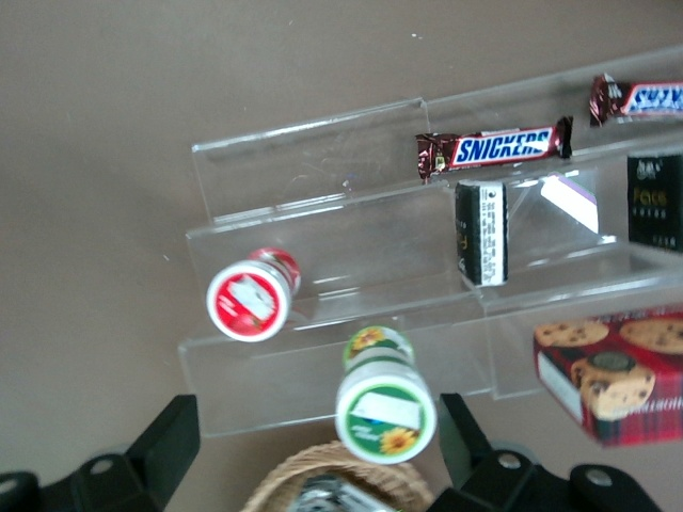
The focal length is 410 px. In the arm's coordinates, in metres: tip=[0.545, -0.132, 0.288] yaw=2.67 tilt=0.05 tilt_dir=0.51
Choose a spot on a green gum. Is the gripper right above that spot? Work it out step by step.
Green gum: pixel (386, 403)
Going straight down, the gripper lands at: (346, 260)
Offset right in the picture ≈ 0.029 m
Offset up in the picture ≈ -0.037 m
Picture right, in the arm's axes = (cos(yaw), sin(yaw)) = (cos(2.67), sin(2.67)) = (-0.891, 0.454)
Picture up, in the arm's axes = (-sin(yaw), cos(yaw)) = (-0.454, -0.891)
Move = offset right * picture right + offset up * picture up = 0.029 * (-0.891, 0.454) + (-0.037) * (-0.454, -0.891) = (-0.009, 0.046) m
Target = tip + move = (0.545, -0.132) + (-0.009, 0.046) = (0.536, -0.086) m
Length of the move = sqrt((-0.009)^2 + 0.046^2) = 0.047 m
Lined up (within 0.02 m)? 0.047 >= 0.02, so no
